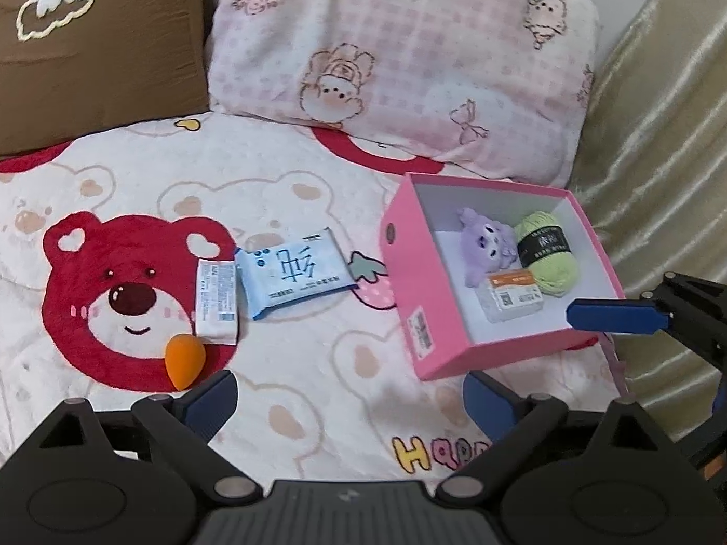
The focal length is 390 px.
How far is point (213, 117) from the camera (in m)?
0.510
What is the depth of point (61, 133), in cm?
40.3
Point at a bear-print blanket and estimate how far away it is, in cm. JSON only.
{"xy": [31, 241], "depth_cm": 35.2}
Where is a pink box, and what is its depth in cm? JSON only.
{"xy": [449, 337], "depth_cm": 34.2}
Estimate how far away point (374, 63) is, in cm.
48.7
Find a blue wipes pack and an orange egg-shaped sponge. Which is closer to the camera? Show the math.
Blue wipes pack: at (285, 274), depth ≈ 41.3 cm
Orange egg-shaped sponge: at (184, 349), depth ≈ 33.3 cm
Depths: 33.3 < 41.3
Closer: orange egg-shaped sponge
